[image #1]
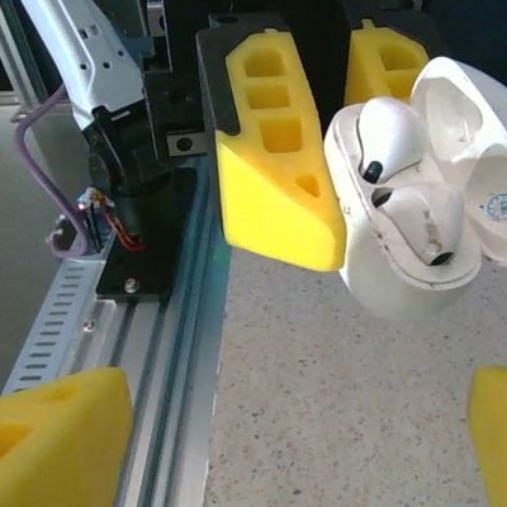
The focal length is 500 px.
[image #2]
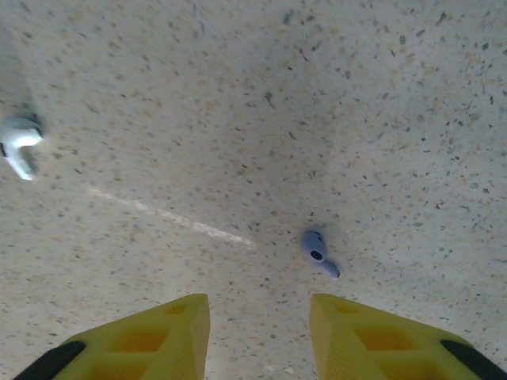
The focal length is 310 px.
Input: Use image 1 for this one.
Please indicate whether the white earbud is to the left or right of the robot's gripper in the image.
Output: Right
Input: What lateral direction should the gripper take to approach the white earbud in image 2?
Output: Left
